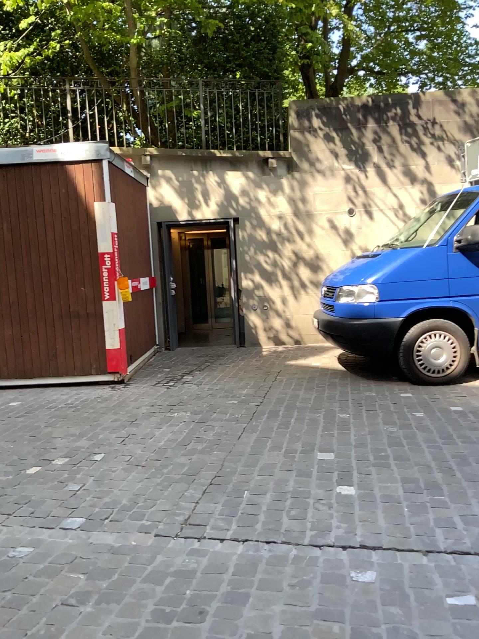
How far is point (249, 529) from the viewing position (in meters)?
2.39

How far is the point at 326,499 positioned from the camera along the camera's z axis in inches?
105

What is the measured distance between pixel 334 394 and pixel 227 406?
965 mm

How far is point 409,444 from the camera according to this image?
3361 mm

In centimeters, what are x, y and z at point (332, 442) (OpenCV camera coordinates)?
(60, 82, 348)

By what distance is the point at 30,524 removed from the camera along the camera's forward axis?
2561 millimetres

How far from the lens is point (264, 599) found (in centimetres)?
186

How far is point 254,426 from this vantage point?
3887mm

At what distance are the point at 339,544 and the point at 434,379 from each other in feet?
9.99

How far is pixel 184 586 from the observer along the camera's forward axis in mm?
1950

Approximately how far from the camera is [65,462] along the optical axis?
336cm

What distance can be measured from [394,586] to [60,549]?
1.39 m

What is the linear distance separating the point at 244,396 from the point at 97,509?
86.4 inches

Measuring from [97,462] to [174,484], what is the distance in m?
0.66

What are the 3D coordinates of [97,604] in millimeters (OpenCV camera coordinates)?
(-502, 1004, 1857)

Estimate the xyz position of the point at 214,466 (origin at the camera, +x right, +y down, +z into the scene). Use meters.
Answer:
(-0.15, 0.89, 3.16)

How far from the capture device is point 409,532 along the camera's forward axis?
2.32 m
